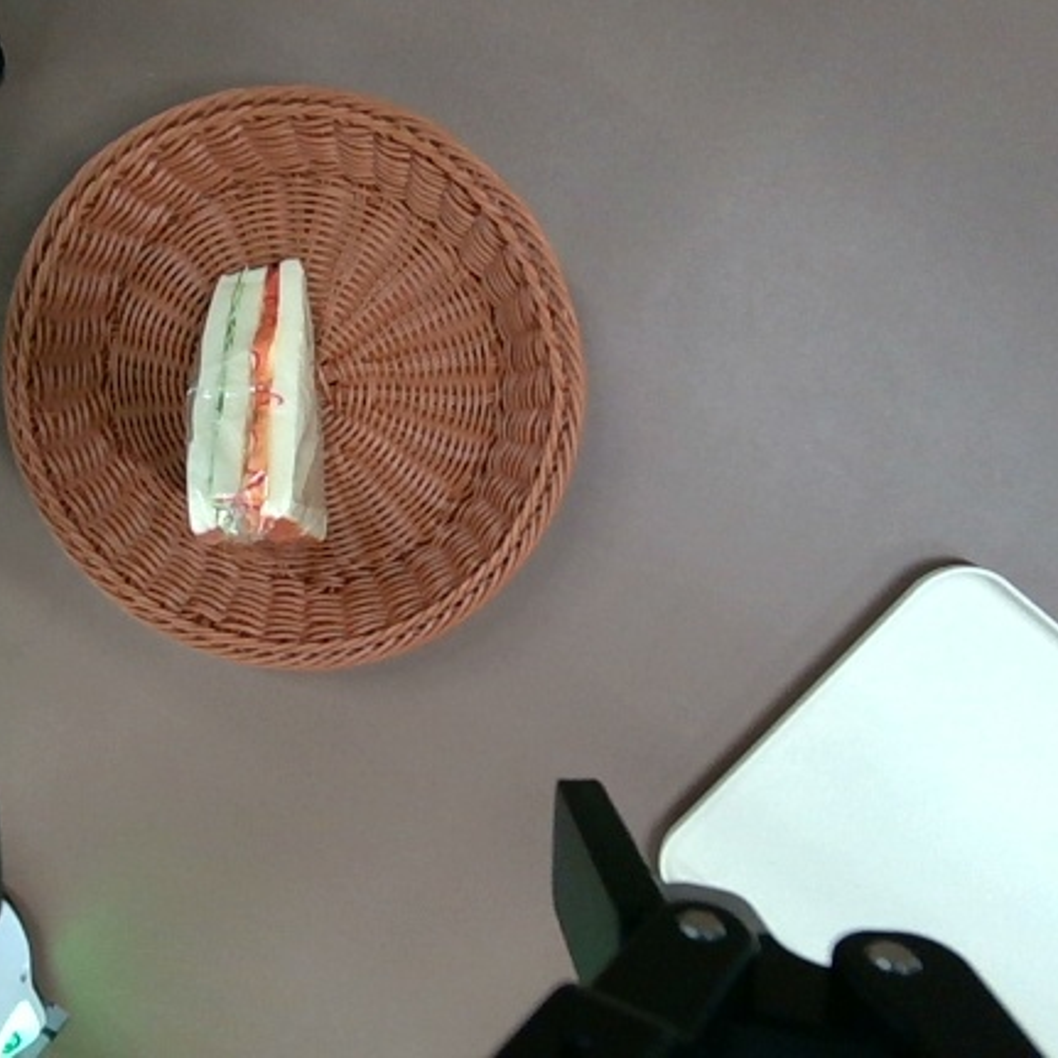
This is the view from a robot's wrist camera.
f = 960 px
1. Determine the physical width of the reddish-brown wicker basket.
about 0.290 meters
